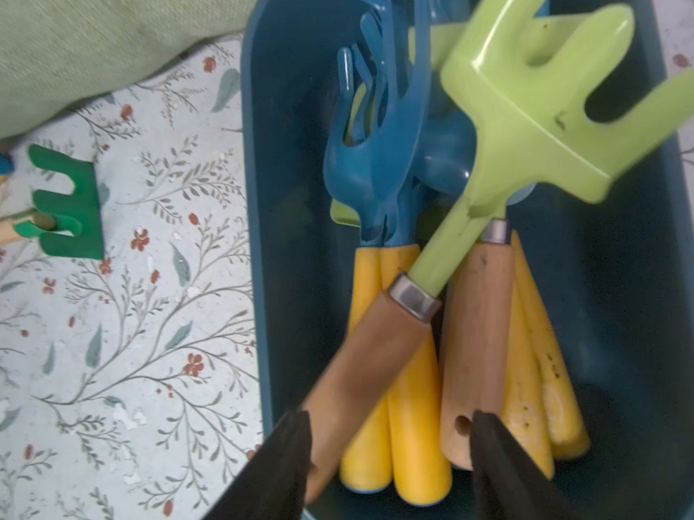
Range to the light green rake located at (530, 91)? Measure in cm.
9.2
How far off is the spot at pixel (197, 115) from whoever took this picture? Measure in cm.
24.8
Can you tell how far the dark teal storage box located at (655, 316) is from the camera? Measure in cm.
10.9
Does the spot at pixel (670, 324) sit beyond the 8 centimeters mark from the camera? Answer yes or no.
yes
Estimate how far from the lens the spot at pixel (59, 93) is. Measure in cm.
22.1
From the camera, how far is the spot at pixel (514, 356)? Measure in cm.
12.7
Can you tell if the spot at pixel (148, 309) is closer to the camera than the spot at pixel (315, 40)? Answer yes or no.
no
